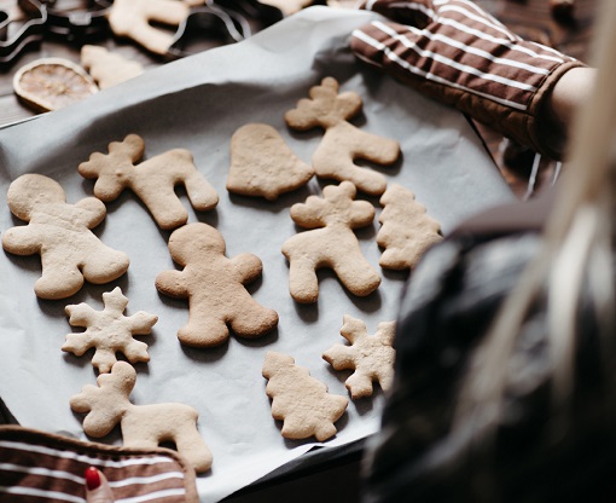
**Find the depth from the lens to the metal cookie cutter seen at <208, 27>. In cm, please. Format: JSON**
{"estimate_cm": 102.8}

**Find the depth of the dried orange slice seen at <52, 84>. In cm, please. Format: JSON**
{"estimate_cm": 97.5}

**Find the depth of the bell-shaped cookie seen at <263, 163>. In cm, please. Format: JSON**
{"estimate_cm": 93.3}

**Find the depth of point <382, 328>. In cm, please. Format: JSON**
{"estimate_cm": 85.5}

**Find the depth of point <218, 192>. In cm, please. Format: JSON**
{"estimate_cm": 92.5}

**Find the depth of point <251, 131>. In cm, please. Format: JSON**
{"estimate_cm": 94.8}

